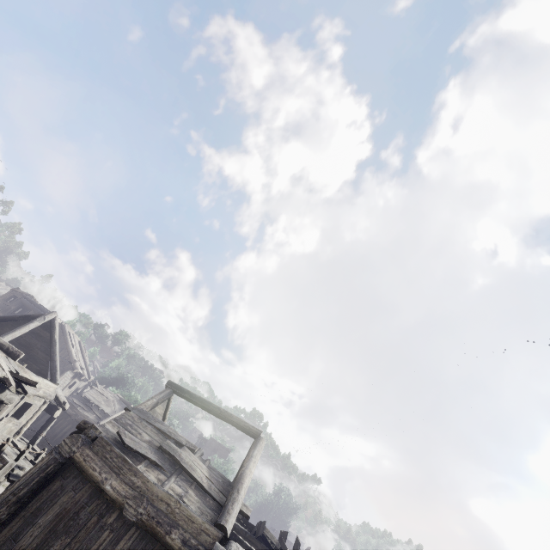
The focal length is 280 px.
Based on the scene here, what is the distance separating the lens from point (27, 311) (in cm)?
3391

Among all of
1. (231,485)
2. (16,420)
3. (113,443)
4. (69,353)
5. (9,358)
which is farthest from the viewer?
(69,353)

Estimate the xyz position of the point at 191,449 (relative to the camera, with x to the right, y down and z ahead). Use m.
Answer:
(-2.91, 6.08, 9.55)

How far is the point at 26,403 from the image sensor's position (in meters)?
15.3

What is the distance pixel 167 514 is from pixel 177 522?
0.33 m

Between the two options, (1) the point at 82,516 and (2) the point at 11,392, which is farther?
(2) the point at 11,392

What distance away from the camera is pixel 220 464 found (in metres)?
38.9

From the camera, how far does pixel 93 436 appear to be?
26.3ft

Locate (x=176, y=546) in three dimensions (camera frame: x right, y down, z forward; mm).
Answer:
(-2384, 6591, 6664)

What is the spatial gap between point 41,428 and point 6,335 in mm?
6332

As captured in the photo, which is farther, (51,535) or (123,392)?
(123,392)

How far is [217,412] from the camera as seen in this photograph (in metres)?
12.6

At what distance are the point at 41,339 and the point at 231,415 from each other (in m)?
14.6

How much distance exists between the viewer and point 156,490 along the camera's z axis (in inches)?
290

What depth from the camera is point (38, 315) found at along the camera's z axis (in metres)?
18.9

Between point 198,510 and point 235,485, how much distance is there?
1586 millimetres

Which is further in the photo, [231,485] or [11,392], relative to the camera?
[11,392]

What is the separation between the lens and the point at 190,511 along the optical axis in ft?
23.6

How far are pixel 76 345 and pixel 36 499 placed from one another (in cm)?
3421

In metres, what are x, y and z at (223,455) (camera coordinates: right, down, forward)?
(-8.55, 30.26, 46.00)

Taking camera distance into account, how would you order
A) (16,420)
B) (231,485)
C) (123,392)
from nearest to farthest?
(231,485)
(16,420)
(123,392)

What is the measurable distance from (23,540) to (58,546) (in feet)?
2.78

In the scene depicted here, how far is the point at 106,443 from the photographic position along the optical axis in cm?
782
